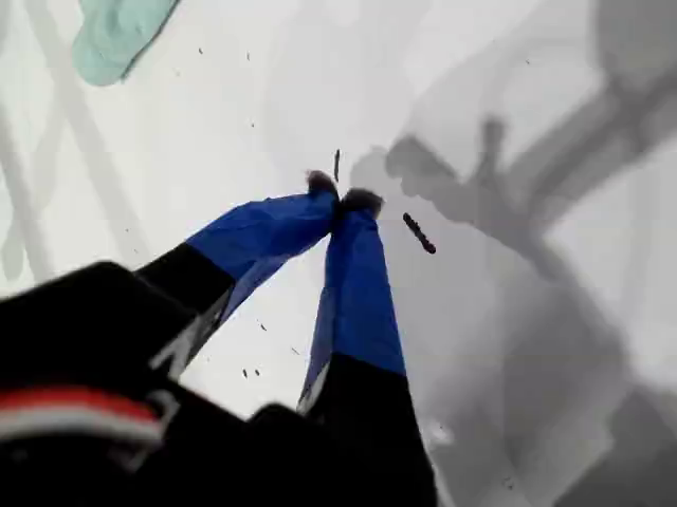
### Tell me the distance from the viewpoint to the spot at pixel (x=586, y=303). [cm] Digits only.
14.6

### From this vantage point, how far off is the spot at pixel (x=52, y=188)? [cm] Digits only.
40.8

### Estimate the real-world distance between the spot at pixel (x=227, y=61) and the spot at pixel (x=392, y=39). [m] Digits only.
0.091

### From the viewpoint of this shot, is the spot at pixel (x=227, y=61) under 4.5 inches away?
nope

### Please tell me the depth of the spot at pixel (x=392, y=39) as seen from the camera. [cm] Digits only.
17.4

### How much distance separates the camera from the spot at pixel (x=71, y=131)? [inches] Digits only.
14.3

